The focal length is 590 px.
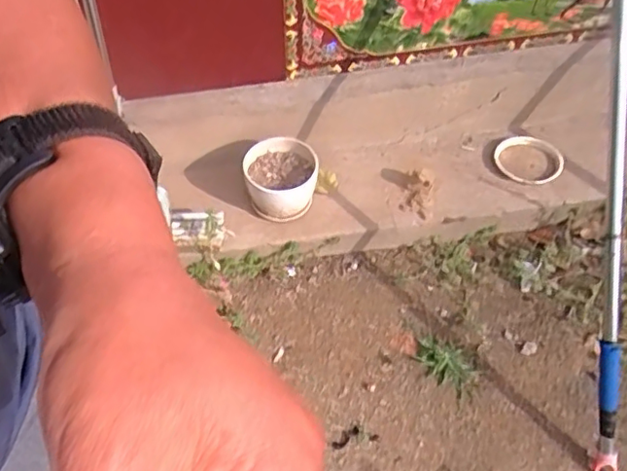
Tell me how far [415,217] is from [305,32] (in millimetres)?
477

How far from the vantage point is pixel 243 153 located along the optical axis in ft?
4.54

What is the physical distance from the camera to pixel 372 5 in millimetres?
1192

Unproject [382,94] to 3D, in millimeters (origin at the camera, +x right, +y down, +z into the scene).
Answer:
(156, -326, 1395)

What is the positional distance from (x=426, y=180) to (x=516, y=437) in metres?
0.57

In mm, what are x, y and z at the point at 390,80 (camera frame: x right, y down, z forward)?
(169, -349, 1355)

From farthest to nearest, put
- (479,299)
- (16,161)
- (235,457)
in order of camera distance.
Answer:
(479,299)
(16,161)
(235,457)

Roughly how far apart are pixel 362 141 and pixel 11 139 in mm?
1305

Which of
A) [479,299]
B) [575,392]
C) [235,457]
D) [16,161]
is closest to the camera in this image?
[235,457]

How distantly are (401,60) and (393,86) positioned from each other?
85 mm

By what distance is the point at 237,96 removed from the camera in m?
1.36

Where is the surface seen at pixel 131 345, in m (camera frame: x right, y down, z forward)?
(-0.050, 0.030, 0.156)

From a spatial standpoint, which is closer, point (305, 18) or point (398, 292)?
point (305, 18)

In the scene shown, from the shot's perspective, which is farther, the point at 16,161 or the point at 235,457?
the point at 16,161

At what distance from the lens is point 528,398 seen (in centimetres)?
118.4

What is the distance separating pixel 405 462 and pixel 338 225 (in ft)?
1.74

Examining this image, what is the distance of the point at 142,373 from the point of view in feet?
0.50

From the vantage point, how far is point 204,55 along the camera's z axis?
148.7 centimetres

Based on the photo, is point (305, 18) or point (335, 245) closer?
point (305, 18)

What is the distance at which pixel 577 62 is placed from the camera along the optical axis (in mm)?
1313

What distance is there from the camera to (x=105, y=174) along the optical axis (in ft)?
0.67

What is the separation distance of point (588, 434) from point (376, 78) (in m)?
0.83

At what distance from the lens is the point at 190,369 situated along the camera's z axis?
15.7 centimetres
